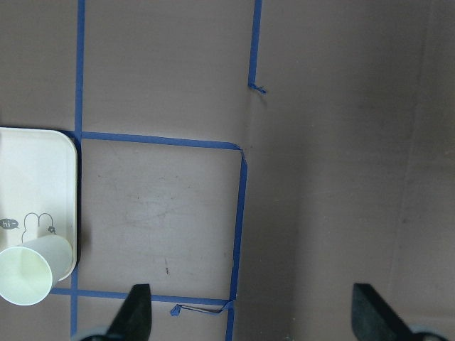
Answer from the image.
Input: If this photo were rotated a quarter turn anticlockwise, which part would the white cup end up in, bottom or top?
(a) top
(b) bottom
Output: b
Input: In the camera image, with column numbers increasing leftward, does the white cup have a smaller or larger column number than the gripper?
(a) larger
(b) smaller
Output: a
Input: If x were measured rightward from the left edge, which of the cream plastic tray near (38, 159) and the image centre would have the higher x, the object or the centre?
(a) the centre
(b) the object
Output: a
